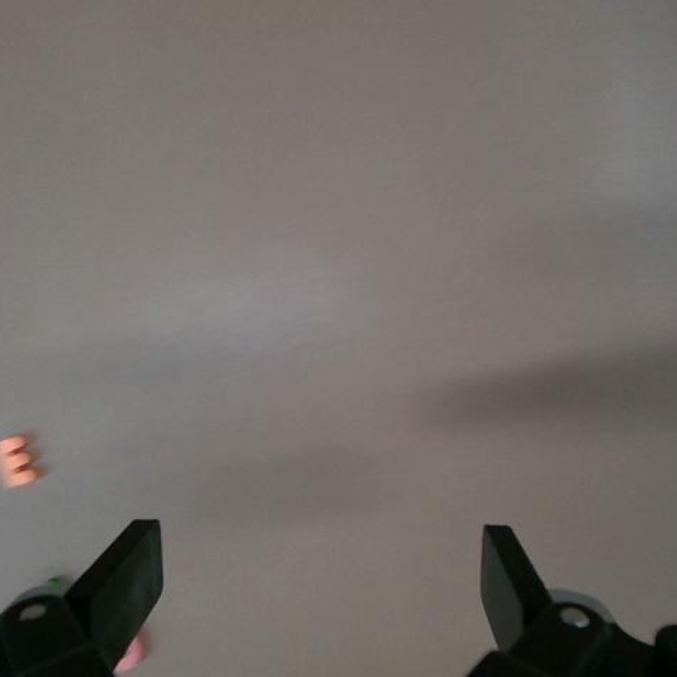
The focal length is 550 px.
how far do the fingers have to go forward to get to the orange letter at (19,460)
Options: 39.6 cm | 8.9 cm | 4.2 cm | 18.7 cm
Answer:
18.7 cm
how far is the orange letter at (19,460) off the gripper centerline, left or right?
Options: 21.1 cm to the left | 21.1 cm to the right
Answer:
21.1 cm to the left
